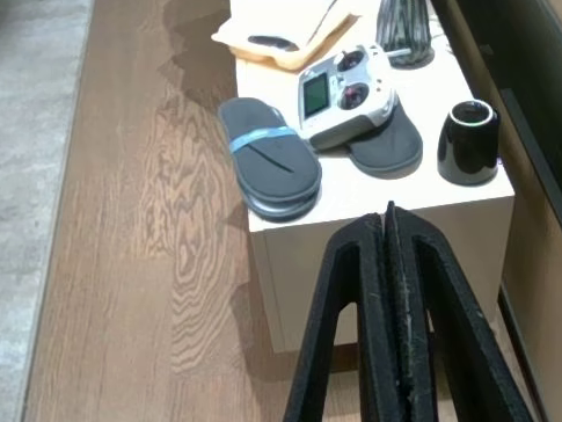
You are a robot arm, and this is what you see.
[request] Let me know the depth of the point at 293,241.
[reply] Maybe 1063 mm.
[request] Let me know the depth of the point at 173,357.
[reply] Maybe 1381 mm.
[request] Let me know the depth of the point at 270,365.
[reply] Maybe 1345 mm.
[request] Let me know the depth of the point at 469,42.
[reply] Maybe 1385 mm.
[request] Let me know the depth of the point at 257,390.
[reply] Maybe 1310 mm.
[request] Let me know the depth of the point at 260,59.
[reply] Maybe 1314 mm.
